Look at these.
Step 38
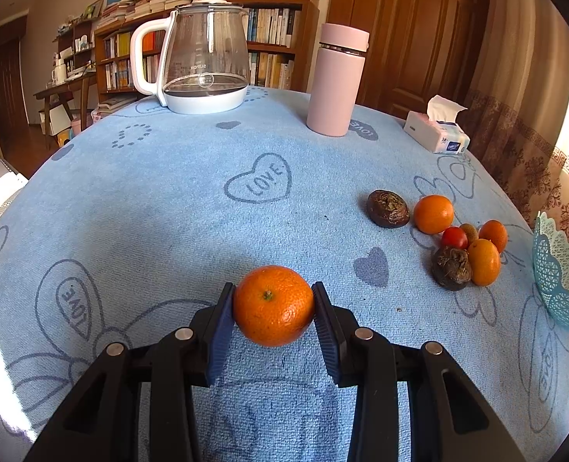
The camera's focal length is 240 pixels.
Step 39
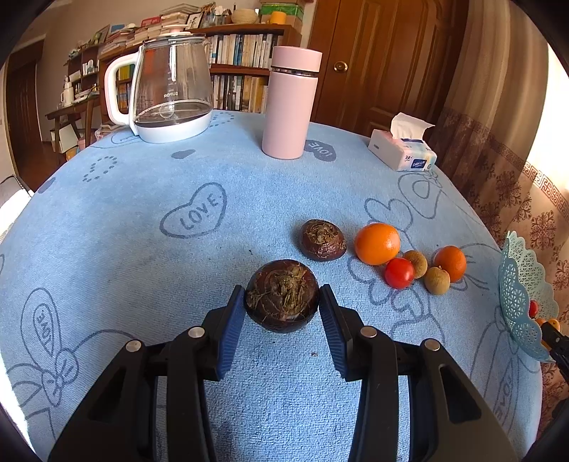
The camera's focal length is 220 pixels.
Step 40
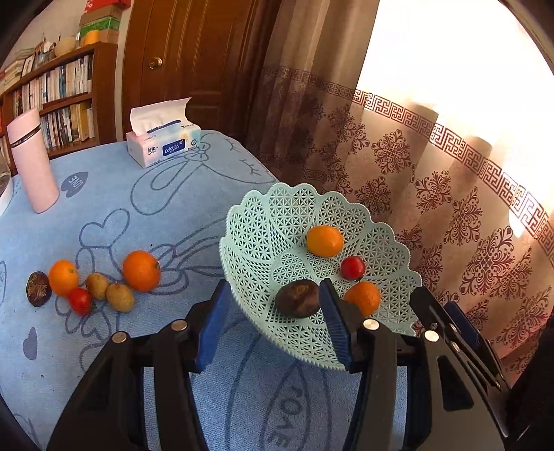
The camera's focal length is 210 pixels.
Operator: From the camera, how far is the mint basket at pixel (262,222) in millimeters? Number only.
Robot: 236
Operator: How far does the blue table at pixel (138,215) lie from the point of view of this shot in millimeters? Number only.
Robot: 230
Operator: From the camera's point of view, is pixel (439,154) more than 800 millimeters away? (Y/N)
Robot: N
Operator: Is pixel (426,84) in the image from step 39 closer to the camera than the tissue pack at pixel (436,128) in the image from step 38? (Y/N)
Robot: N
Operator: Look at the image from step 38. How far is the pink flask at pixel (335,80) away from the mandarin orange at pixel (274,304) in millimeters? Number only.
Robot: 286
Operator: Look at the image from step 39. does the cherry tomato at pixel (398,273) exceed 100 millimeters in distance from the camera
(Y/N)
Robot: Y
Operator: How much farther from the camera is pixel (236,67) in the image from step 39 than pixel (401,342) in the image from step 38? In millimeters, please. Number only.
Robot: 759
